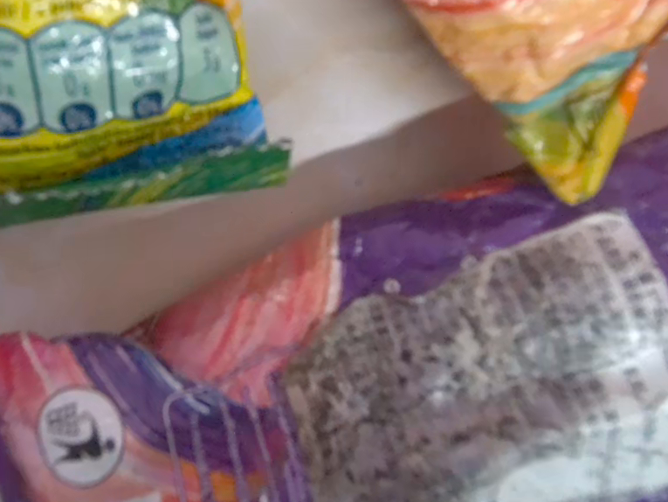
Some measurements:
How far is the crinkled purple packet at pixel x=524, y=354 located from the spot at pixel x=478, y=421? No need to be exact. 1 cm.
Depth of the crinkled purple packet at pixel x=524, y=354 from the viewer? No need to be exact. 9 cm.
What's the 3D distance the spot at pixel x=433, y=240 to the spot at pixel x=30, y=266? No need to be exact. 6 cm.
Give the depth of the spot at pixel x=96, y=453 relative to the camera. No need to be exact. 7 cm.
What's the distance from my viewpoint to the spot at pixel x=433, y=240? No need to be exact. 9 cm.
